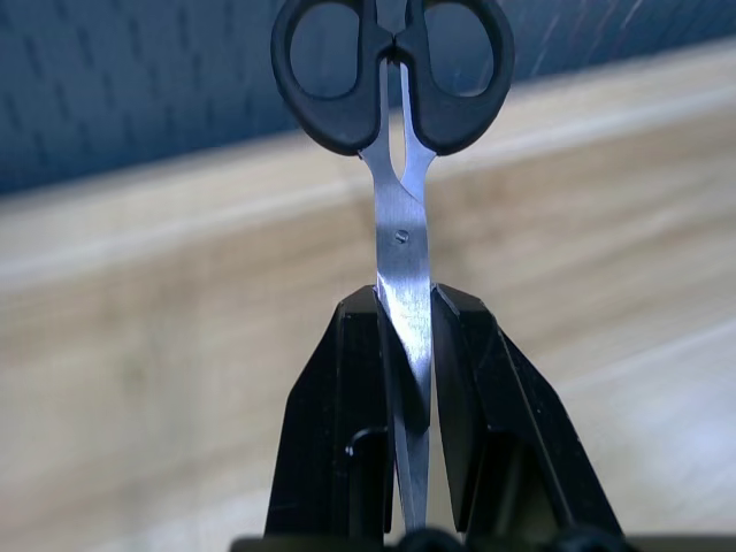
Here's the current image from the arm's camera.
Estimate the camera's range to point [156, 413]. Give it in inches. 7.7 inches from the camera.
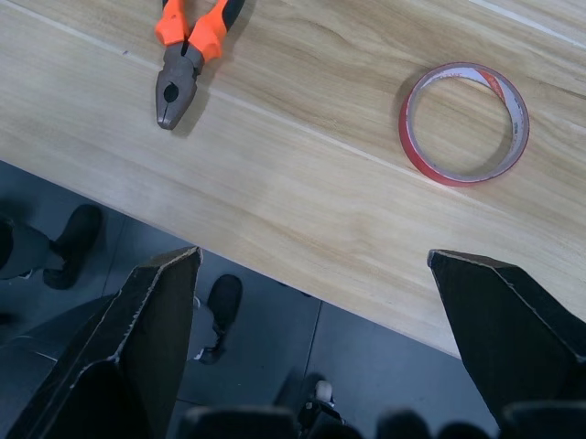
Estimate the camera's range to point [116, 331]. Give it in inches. 2.4 inches from the camera.
